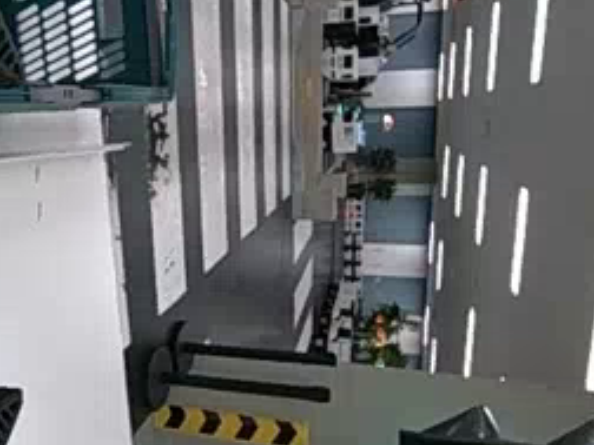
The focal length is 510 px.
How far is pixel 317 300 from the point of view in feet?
32.55

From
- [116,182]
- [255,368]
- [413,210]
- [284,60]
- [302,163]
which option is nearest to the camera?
[116,182]

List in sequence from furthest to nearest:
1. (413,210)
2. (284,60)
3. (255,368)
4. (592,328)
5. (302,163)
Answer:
(413,210)
(302,163)
(284,60)
(592,328)
(255,368)

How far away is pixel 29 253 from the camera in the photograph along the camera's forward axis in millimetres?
467

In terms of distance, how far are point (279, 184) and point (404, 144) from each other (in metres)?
8.61

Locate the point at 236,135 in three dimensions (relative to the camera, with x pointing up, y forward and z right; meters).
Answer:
(0.676, 3.960, -0.475)

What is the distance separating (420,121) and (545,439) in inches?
466.21

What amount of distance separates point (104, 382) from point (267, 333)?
16.271 feet

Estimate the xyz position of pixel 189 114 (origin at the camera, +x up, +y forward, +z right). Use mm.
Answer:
(635, 2949, -631)

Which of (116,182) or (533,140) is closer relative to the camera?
(116,182)

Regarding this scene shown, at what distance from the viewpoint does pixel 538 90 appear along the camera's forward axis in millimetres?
5900

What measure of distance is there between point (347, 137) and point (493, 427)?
7857 millimetres

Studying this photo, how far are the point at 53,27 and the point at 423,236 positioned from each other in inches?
548.97

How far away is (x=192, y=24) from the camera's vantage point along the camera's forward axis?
9.734 feet

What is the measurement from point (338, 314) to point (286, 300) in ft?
13.28

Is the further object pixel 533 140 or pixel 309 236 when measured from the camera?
pixel 309 236

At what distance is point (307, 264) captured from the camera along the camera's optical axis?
8454 millimetres

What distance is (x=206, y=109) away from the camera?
323.2 centimetres

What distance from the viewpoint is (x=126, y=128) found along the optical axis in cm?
218.3

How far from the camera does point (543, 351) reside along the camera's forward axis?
5245mm

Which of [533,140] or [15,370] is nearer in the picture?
[15,370]

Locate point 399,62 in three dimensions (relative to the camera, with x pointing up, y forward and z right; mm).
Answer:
(4018, 13456, 2493)

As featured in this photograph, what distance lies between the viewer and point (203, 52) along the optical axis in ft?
10.39
